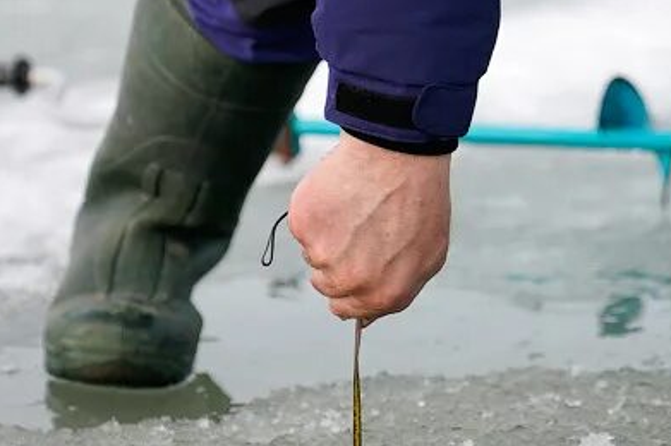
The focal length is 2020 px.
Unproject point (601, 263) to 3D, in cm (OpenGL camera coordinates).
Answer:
(33, -5, -253)

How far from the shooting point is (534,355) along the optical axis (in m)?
2.21

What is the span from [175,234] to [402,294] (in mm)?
679

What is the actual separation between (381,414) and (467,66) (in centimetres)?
57

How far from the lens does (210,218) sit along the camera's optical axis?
2215 millimetres

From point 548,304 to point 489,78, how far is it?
1.06 metres

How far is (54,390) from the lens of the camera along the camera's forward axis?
84.7 inches

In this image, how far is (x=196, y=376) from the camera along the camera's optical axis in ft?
7.23

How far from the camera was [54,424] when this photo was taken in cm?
204

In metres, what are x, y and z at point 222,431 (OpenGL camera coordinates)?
(-0.11, -0.20, -1.98)

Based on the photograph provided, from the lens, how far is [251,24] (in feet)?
6.75

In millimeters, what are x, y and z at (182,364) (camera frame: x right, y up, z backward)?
(-163, -151, -2174)

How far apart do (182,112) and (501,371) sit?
1.44 ft

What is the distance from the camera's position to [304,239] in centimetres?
159

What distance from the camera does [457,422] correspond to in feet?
6.52

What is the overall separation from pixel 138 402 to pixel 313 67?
1.30 feet

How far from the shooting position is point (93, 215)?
225 cm
